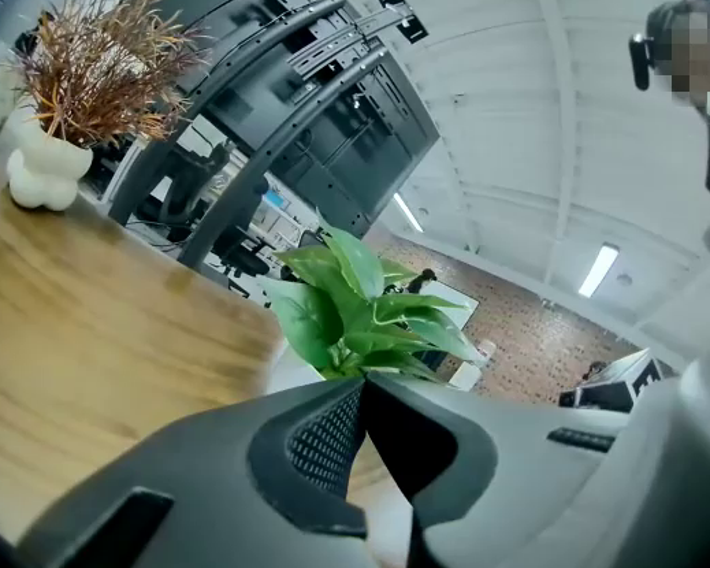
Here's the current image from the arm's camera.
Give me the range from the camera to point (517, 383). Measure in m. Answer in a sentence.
The distance from the camera to point (517, 383) is 2.52 m.
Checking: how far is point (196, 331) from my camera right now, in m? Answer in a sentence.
Point (196, 331) lies at roughly 0.20 m from the camera.
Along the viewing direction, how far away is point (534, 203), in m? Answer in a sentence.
The camera sees point (534, 203) at a depth of 1.92 m.
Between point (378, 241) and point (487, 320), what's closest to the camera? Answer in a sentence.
Of point (378, 241) and point (487, 320), nearest the camera position is point (487, 320).
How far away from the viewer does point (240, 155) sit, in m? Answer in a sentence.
From the viewpoint of this photo, point (240, 155) is 2.15 m away.
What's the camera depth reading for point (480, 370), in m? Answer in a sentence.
From where the picture was taken, point (480, 370) is about 2.91 m away.
